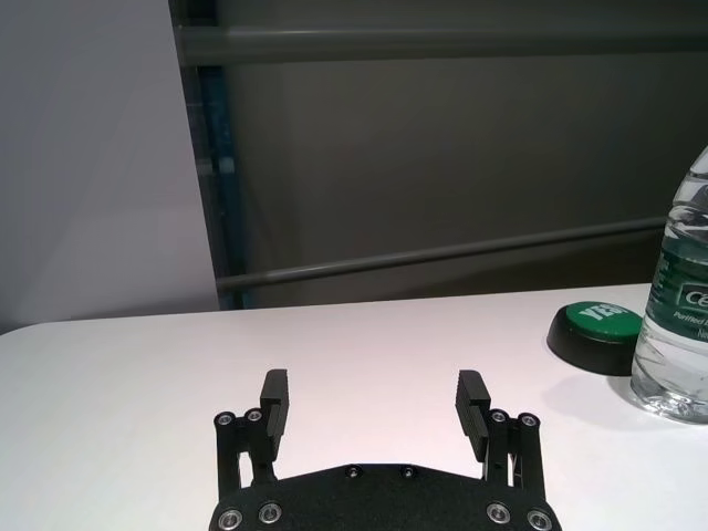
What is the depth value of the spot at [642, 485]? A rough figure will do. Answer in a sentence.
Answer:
The spot at [642, 485] sits about 258 mm away.
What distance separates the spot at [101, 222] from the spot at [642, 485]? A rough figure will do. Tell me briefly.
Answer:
Close to 513 mm.
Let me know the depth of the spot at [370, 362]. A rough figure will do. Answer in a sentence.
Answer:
The depth is 393 mm.
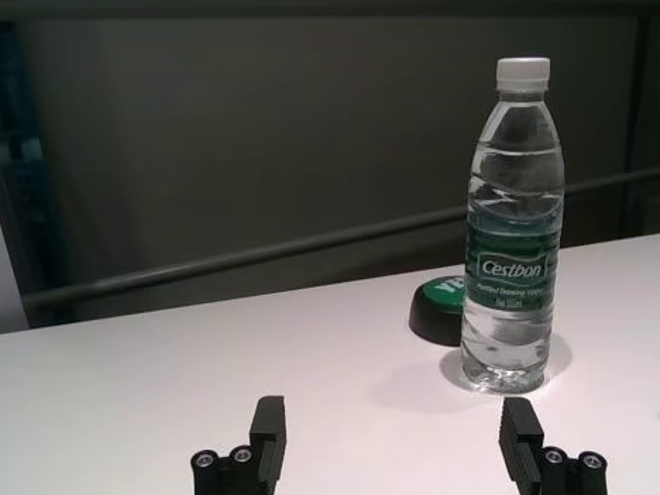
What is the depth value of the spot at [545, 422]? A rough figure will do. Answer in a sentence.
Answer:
The spot at [545, 422] sits about 348 mm away.
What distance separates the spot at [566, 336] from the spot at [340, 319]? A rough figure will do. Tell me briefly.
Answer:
Close to 194 mm.
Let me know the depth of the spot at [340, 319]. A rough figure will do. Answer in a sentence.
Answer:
The depth is 494 mm.
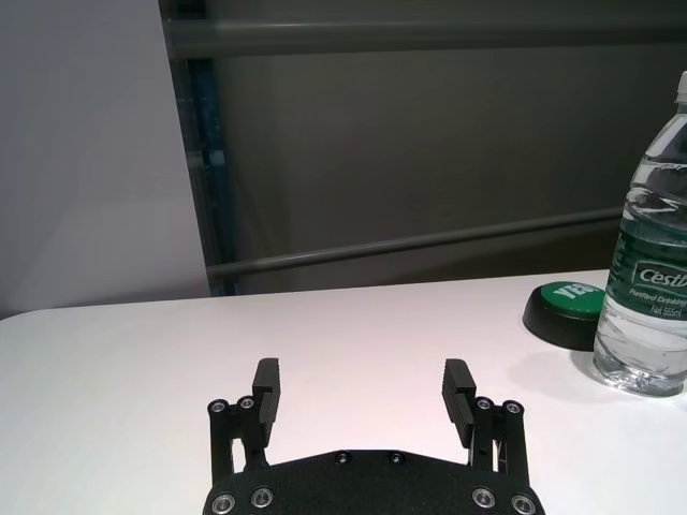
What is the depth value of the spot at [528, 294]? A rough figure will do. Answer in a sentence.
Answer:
The spot at [528, 294] sits about 472 mm away.
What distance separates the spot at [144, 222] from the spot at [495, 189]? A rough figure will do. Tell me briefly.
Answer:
Close to 774 mm.
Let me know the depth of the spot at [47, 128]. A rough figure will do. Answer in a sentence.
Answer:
The depth is 421 mm.
